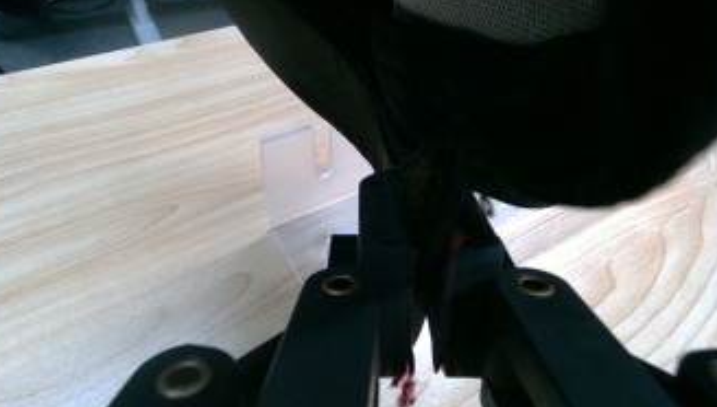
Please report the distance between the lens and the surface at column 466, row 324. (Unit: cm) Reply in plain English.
Estimated at 8 cm.
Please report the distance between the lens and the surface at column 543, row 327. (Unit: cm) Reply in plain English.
Estimated at 7 cm.
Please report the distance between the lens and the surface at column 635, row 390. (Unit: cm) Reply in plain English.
Estimated at 5 cm.
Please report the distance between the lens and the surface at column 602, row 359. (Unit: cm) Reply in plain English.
Estimated at 6 cm.
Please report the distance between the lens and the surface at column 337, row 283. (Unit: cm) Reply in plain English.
Estimated at 8 cm.
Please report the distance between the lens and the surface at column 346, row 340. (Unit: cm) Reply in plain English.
Estimated at 6 cm.
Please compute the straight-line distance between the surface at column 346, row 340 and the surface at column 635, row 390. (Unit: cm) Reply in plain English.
approx 3 cm
